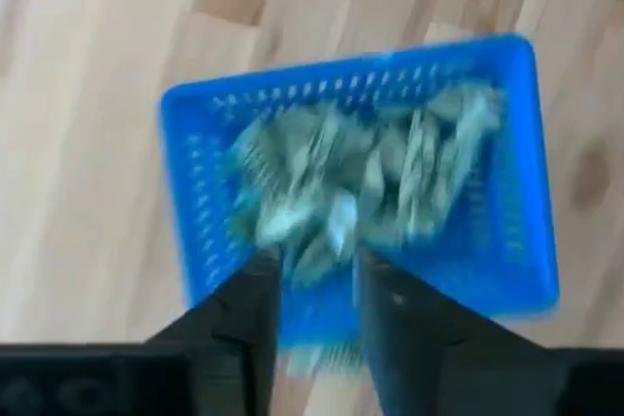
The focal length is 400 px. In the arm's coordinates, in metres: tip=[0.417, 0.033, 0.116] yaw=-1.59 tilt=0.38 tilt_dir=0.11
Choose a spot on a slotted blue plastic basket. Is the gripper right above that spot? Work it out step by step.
Slotted blue plastic basket: pixel (486, 262)
Going straight down, the gripper lands at: (317, 244)
Error right in the image ~ 0.082 m
Error up in the image ~ -0.009 m
Image right, in the arm's axes = (cos(yaw), sin(yaw)) = (cos(-1.59), sin(-1.59)) = (-0.019, -1.000)
Image up, in the arm's axes = (-sin(yaw), cos(yaw)) = (1.000, -0.019)
Move = error right * image right + error up * image up = 0.082 * (-0.019, -1.000) + (-0.009) * (1.000, -0.019) = (-0.011, -0.082) m
Goal = tip + move = (0.417, 0.033) + (-0.011, -0.082) = (0.406, -0.049) m
Length of the move = sqrt((-0.011)**2 + (-0.082)**2) = 0.083 m
Lined up (within 0.02 m)? 0.083 >= 0.02, so no
